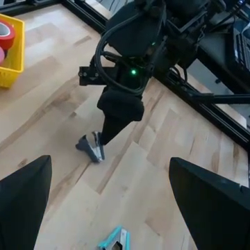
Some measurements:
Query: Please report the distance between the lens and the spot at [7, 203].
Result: approximately 5.9 cm
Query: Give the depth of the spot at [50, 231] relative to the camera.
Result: approximately 29.2 cm
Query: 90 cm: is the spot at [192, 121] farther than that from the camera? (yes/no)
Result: no
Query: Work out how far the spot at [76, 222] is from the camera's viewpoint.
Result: approximately 31.7 cm
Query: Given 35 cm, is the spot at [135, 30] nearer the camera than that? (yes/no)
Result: yes
